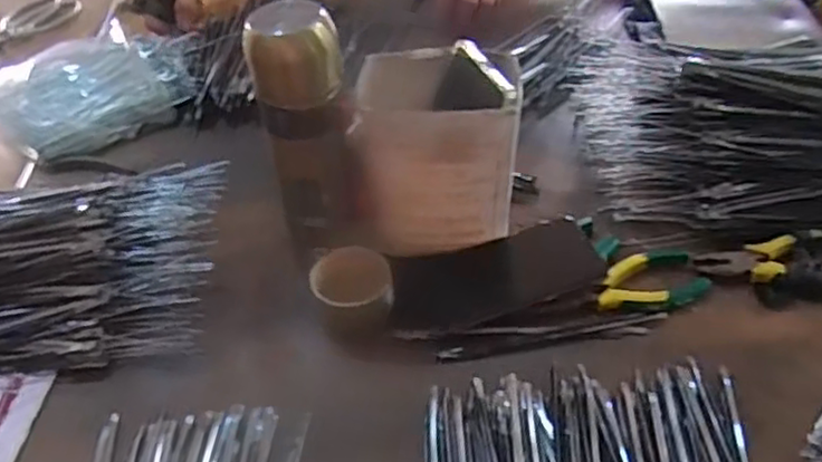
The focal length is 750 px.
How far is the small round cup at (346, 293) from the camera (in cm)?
61.6
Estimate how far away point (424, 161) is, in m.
0.572
